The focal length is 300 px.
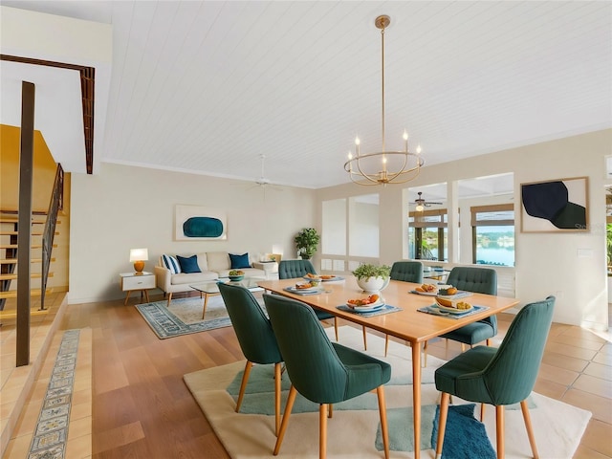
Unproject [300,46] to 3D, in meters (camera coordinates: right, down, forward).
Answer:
(-0.04, -1.35, 2.23)

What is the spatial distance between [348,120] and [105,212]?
4623 millimetres

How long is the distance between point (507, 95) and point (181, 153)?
460 cm

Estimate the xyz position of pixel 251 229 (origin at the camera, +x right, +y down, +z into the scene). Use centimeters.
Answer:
(-131, 1, 720)

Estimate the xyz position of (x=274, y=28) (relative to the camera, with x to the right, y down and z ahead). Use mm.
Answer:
(-210, -1362, 2043)

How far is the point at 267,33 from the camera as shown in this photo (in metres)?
2.10

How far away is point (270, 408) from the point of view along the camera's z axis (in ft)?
6.88

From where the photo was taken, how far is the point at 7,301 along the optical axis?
4.39m

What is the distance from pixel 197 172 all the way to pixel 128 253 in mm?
2102

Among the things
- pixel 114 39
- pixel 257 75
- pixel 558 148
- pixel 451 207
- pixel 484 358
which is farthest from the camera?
pixel 451 207

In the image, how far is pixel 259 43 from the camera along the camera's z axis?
2205 mm

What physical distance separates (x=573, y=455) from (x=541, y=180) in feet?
12.3

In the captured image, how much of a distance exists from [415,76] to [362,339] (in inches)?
109

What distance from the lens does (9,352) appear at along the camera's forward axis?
8.64ft

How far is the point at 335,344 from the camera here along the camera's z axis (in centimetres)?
200

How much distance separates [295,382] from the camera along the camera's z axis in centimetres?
154

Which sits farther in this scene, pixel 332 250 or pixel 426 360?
pixel 332 250

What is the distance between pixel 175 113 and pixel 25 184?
1.60m

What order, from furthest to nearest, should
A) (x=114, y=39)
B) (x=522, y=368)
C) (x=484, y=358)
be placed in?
(x=114, y=39)
(x=484, y=358)
(x=522, y=368)

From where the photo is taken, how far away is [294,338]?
1445 millimetres

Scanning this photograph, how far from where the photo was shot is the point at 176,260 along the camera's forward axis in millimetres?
5742

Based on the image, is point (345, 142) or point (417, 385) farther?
point (345, 142)

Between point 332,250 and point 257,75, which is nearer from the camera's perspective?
point 257,75
